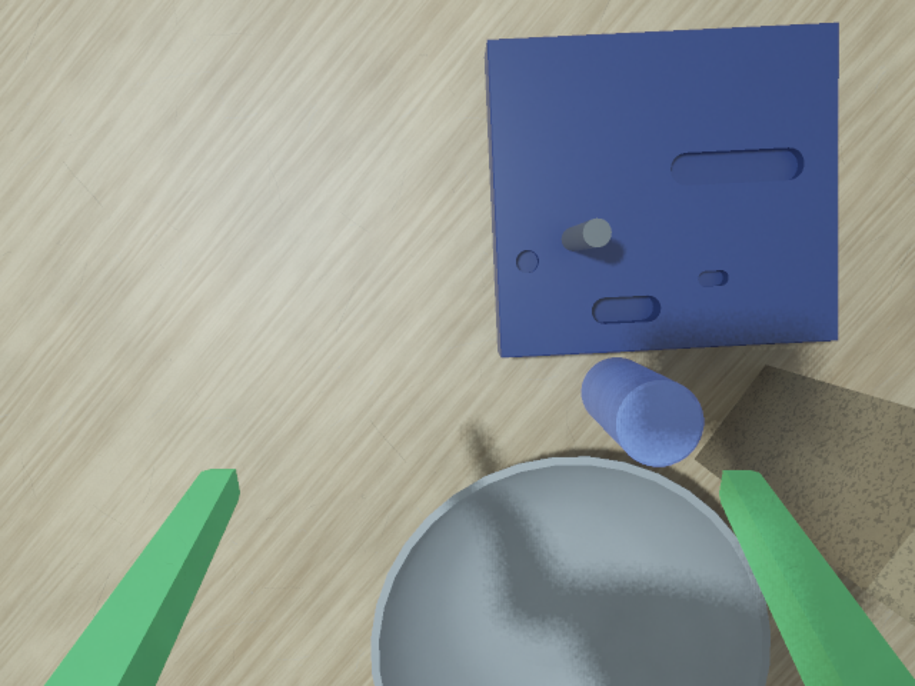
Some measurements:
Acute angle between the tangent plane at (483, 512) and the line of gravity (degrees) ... 45
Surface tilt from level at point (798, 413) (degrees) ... 90
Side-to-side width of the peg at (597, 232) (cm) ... 1
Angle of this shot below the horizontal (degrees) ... 84
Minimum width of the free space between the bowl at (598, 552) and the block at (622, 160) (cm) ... 4
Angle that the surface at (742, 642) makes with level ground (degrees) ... 67
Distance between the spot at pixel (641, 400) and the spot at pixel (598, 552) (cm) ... 10
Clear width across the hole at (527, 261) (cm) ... 1
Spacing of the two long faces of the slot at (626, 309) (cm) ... 1
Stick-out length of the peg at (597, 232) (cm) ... 4
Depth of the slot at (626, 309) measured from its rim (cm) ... 1
